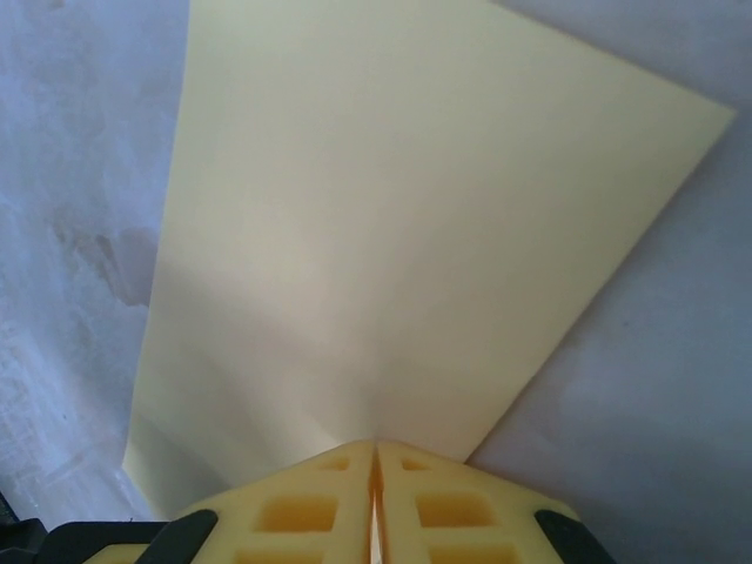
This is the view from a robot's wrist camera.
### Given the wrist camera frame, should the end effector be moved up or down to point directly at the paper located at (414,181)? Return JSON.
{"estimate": "up"}

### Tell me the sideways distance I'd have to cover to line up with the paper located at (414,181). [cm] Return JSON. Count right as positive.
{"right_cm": 0.5}

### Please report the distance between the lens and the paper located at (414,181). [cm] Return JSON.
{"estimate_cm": 7.3}

